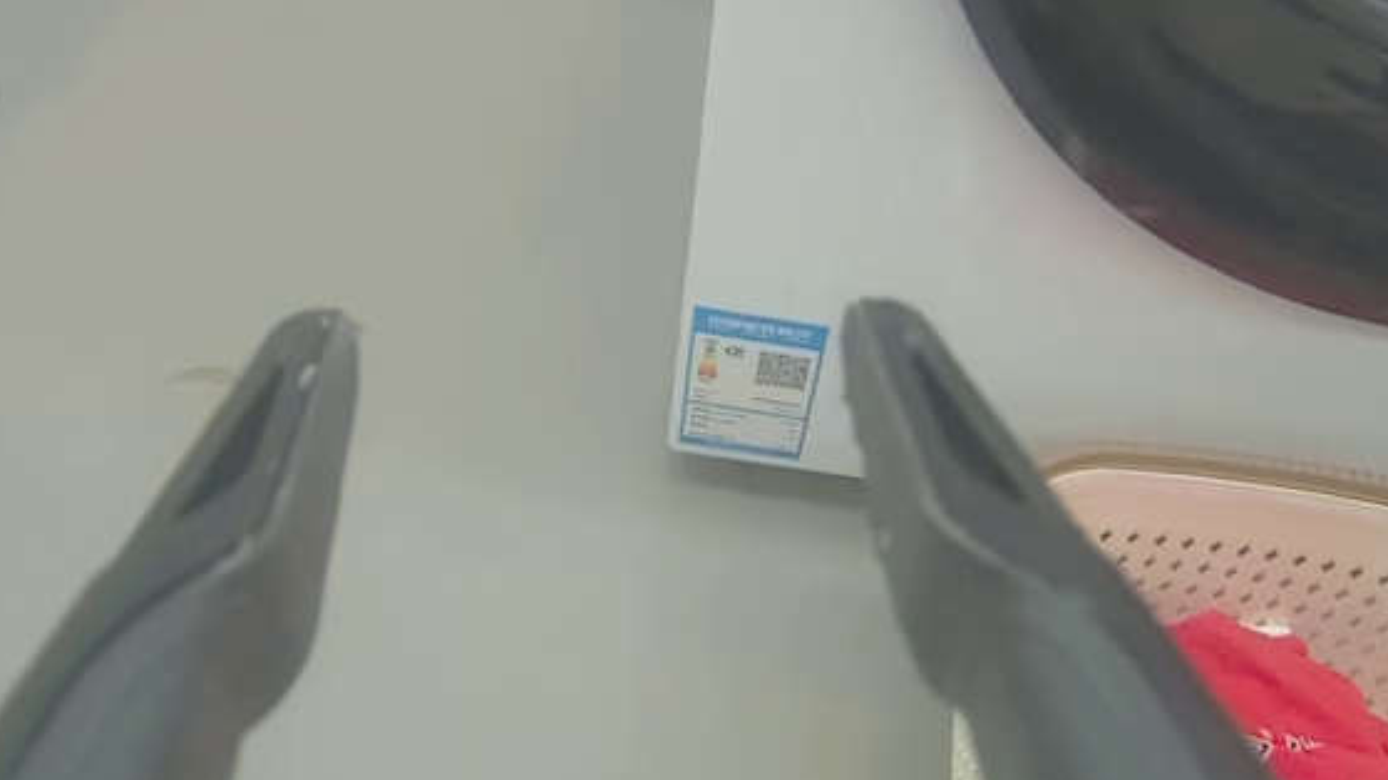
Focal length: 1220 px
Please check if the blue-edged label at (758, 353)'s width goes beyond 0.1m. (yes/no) No.
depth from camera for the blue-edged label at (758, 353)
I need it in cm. 63cm.
